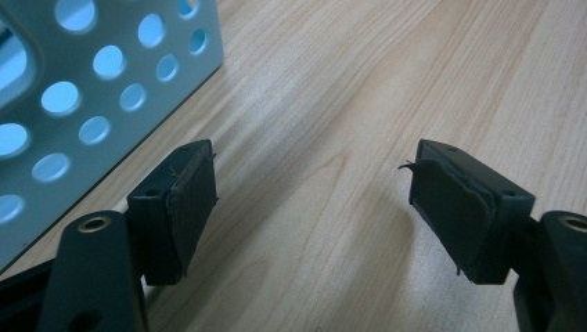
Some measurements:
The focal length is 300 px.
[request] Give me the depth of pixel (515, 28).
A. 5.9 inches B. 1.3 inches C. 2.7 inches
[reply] A
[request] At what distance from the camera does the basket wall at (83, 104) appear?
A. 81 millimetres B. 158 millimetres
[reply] A
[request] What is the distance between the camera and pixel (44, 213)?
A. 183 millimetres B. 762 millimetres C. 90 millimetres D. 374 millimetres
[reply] C
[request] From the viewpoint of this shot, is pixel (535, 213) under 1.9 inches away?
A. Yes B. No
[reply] B
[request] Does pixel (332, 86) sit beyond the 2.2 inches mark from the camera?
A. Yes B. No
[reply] A
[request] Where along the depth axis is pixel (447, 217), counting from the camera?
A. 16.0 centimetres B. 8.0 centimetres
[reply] B
